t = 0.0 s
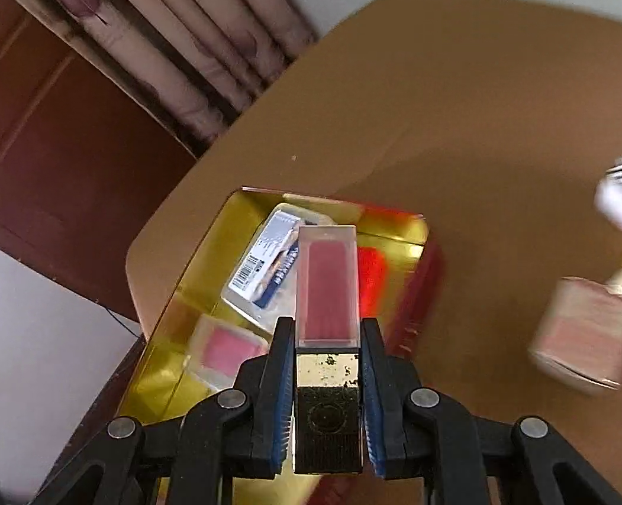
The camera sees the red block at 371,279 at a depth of 9 inches.
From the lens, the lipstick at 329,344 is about 4 inches away.
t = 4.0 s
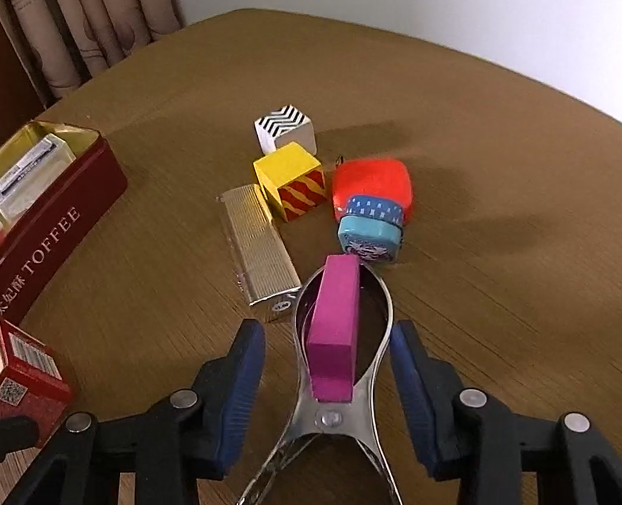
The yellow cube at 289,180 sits 8 inches from the camera.
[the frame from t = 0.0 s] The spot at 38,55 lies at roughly 24 inches from the camera.
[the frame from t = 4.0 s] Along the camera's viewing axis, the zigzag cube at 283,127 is 9 inches out.
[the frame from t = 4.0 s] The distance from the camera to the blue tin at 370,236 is 7 inches.
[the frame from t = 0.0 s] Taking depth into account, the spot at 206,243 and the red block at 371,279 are 5 inches apart.
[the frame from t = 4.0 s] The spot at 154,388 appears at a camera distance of 7 inches.
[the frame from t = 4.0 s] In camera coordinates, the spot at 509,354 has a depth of 6 inches.
